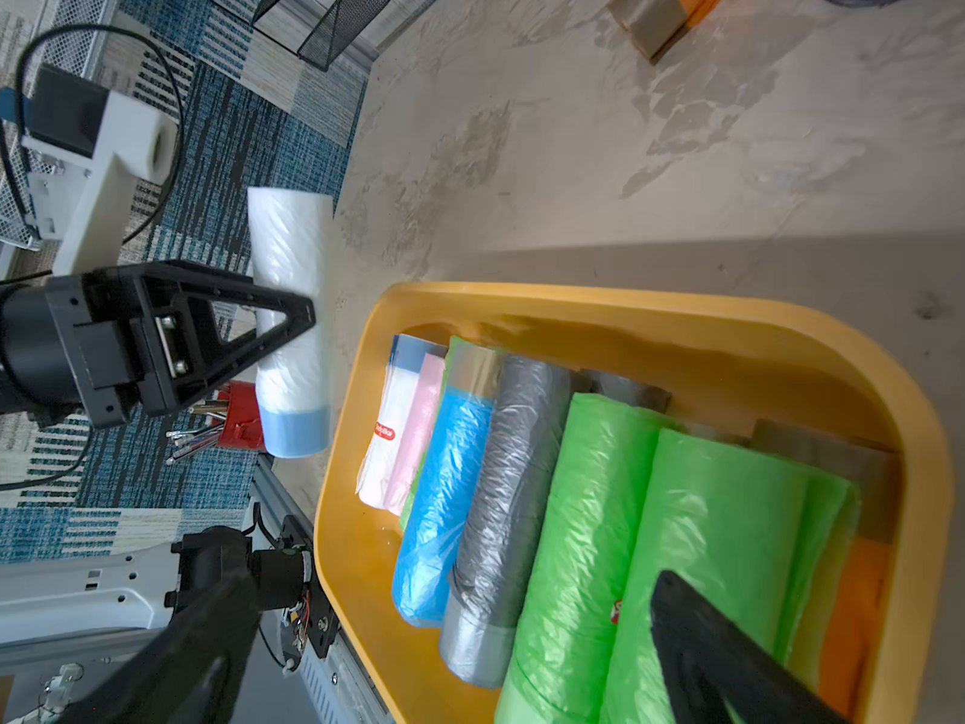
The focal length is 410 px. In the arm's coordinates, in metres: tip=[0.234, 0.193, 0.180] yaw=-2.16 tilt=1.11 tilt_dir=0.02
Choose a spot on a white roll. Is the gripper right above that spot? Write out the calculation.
White roll: at (292, 217)
Spot straight below the gripper: (637, 568)
Offset right in the image ≈ -0.109 m
Offset up in the image ≈ 0.154 m
Image right, in the arm's axes = (cos(yaw), sin(yaw)) = (cos(-2.16), sin(-2.16)) = (-0.556, -0.831)
Image up, in the arm's axes = (-sin(yaw), cos(yaw)) = (0.831, -0.556)
Move = offset right · image right + offset up · image up = -0.109 · (-0.556, -0.831) + 0.154 · (0.831, -0.556) = (0.189, 0.005) m
Target = tip + move = (0.234, 0.193) + (0.189, 0.005) = (0.423, 0.198) m
Length of the move = √(0.189² + 0.005²) = 0.189 m
Lined up (within 0.02 m)? 0.189 ≥ 0.02, so no
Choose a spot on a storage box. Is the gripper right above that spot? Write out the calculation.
Storage box: at (746, 360)
Spot straight below the gripper: (637, 568)
Offset right in the image ≈ 0.037 m
Offset up in the image ≈ 0.080 m
Image right, in the arm's axes = (cos(yaw), sin(yaw)) = (cos(-2.16), sin(-2.16)) = (-0.556, -0.831)
Image up, in the arm's axes = (-sin(yaw), cos(yaw)) = (0.831, -0.556)
Move = offset right · image right + offset up · image up = 0.037 · (-0.556, -0.831) + 0.080 · (0.831, -0.556) = (0.046, -0.075) m
Target = tip + move = (0.234, 0.193) + (0.046, -0.075) = (0.280, 0.118) m
Length of the move = √(0.046² + (-0.075)²) = 0.088 m
Lined up (within 0.02 m)? 0.088 ≥ 0.02, so no
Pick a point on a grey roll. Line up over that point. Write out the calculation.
Grey roll: at (537, 385)
Spot straight below the gripper: (637, 568)
Offset right in the image ≈ -0.037 m
Offset up in the image ≈ 0.073 m
Image right, in the arm's axes = (cos(yaw), sin(yaw)) = (cos(-2.16), sin(-2.16)) = (-0.556, -0.831)
Image up, in the arm's axes = (-sin(yaw), cos(yaw)) = (0.831, -0.556)
Move = offset right · image right + offset up · image up = -0.037 · (-0.556, -0.831) + 0.073 · (0.831, -0.556) = (0.081, -0.010) m
Target = tip + move = (0.234, 0.193) + (0.081, -0.010) = (0.315, 0.183) m
Length of the move = √(0.081² + (-0.010)²) = 0.082 m
Lined up before the move (within 0.02 m)? 0.082 ≥ 0.02, so no
